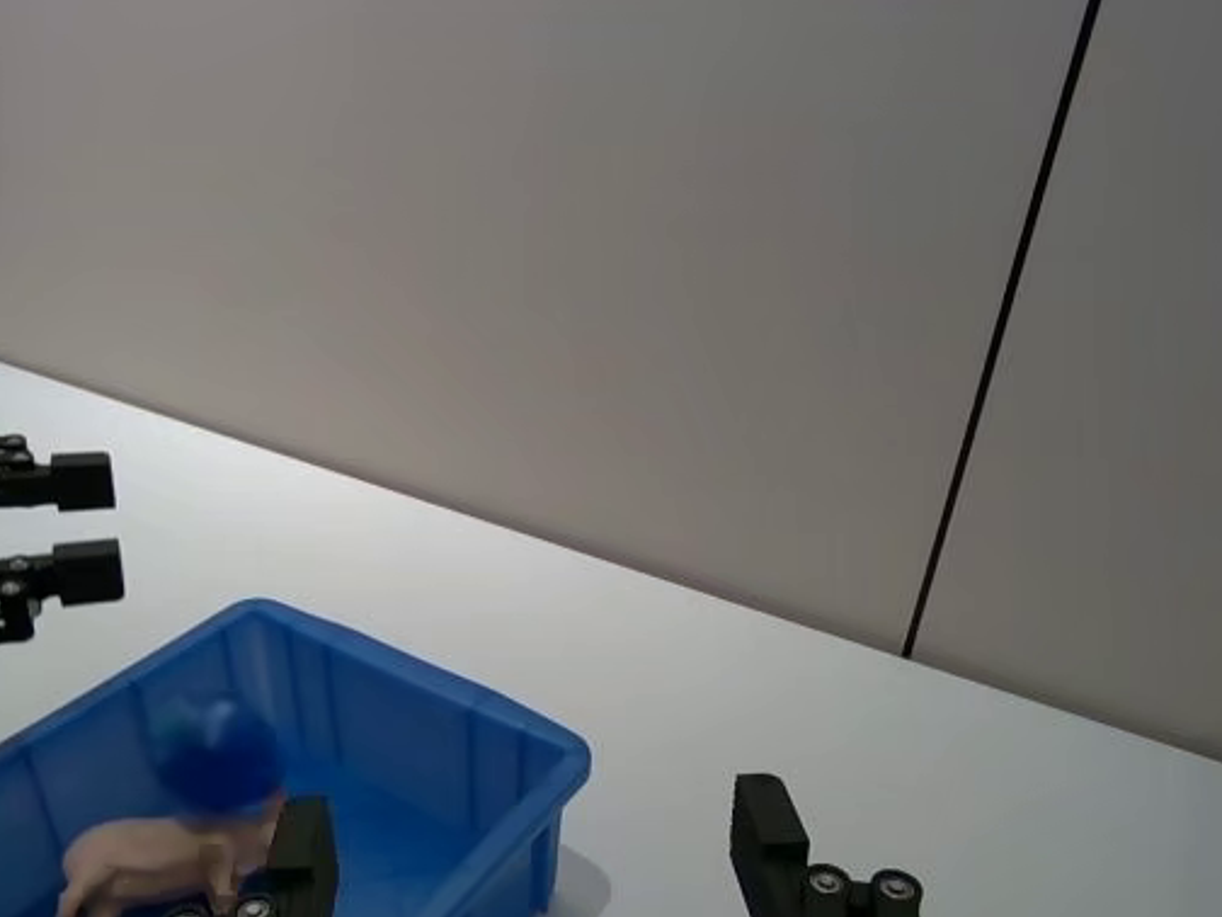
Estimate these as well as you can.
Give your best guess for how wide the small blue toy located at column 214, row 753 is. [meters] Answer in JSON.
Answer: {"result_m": 0.044}
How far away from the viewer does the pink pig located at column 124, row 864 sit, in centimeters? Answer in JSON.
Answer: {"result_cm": 34.8}
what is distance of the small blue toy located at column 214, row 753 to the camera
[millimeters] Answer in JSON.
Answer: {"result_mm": 348}
